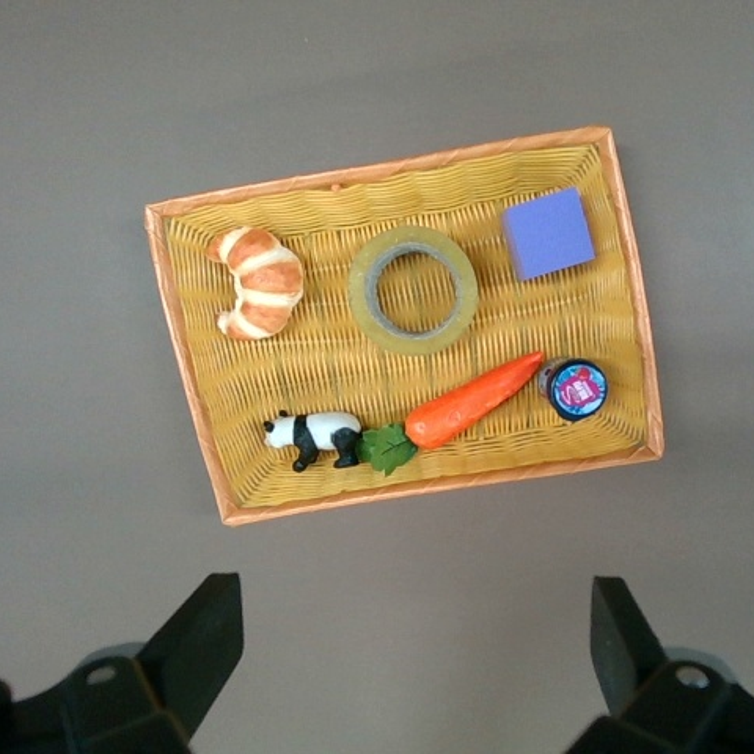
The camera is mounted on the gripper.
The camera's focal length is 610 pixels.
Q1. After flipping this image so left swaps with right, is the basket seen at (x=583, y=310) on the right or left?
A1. left

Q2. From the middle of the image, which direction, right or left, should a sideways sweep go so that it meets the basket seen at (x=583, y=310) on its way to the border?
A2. right

